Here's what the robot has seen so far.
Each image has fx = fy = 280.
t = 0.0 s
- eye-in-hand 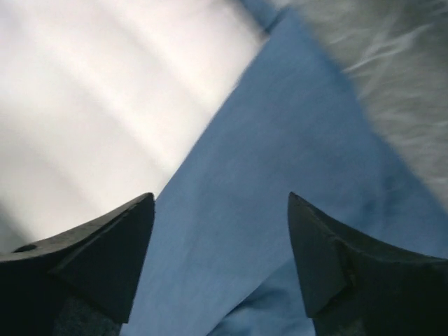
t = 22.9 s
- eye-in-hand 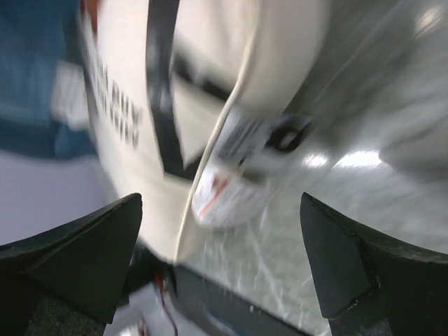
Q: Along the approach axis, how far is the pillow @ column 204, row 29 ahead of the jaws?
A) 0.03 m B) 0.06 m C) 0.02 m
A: A
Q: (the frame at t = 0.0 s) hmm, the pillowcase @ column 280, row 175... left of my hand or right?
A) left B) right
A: B
